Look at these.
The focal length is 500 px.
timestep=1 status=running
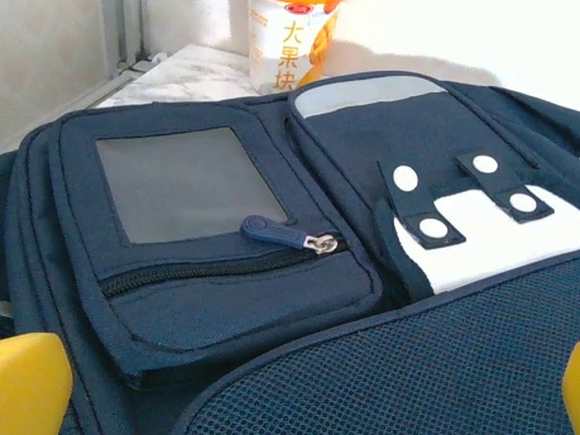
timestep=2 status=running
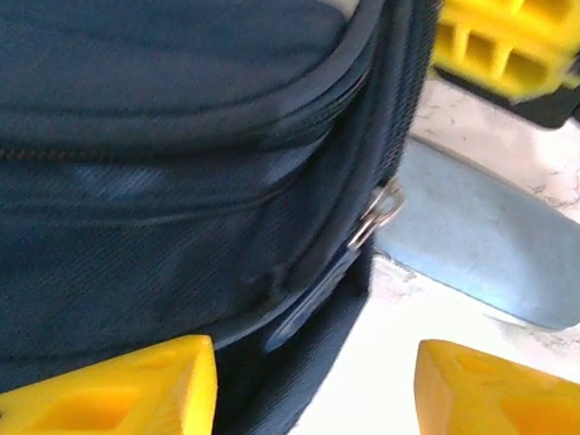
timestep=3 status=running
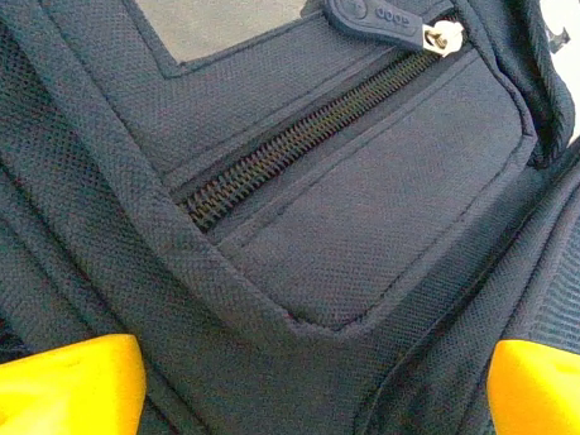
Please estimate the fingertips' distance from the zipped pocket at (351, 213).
3.4cm.
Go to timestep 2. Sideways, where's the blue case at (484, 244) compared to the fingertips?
9.4cm to the right.
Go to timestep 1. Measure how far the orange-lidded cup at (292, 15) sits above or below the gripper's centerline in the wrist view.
1.6cm up.
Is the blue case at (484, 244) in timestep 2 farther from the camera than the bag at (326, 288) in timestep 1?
Yes.
